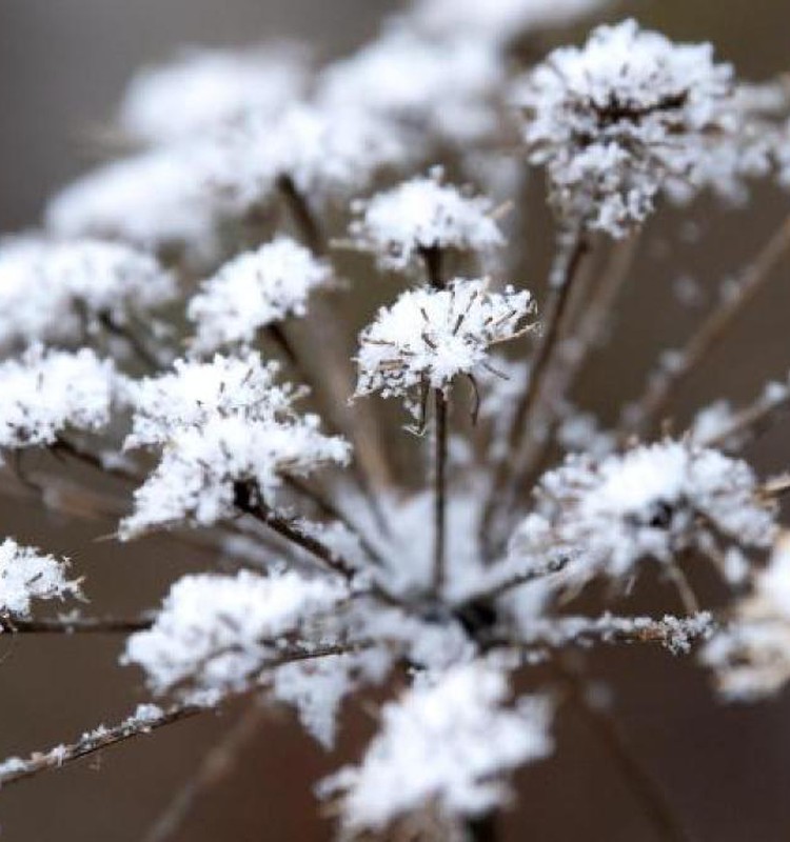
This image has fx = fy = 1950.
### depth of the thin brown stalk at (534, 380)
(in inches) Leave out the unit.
5.2

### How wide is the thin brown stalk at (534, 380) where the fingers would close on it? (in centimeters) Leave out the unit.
0.1

